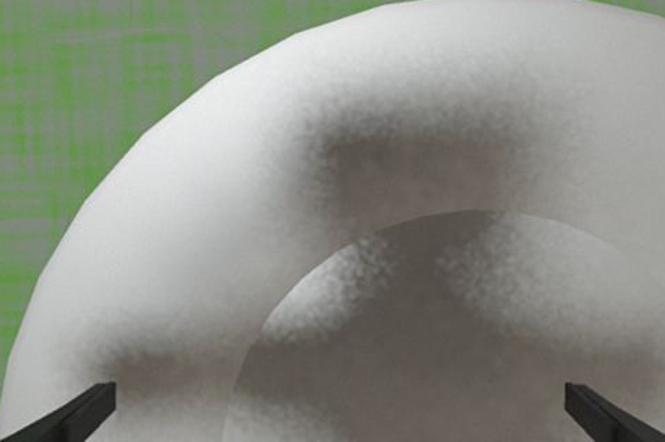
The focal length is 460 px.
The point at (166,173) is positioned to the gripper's left.
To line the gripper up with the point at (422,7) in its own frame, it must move 9.3 cm up.
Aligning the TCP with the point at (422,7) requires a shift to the right.
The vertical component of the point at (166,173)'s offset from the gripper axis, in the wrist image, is 5.2 cm up.
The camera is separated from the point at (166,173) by 11.6 cm.
